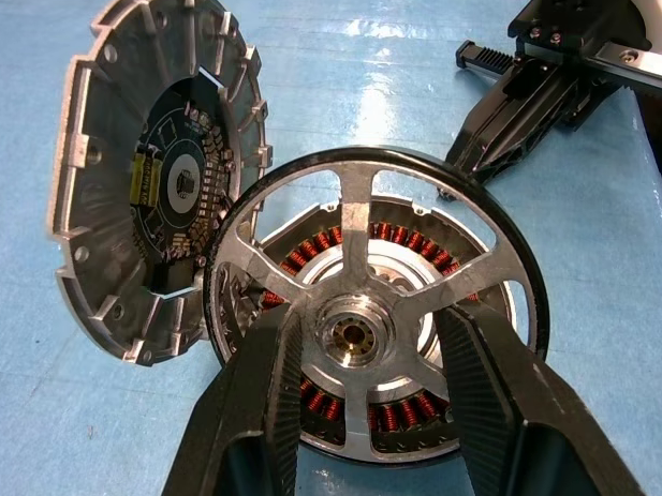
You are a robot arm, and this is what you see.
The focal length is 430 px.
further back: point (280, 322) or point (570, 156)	Point (570, 156).
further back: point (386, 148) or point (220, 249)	Point (220, 249).
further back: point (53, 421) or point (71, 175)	Point (53, 421).
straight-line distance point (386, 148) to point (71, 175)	0.059 metres.
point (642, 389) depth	0.151 metres.
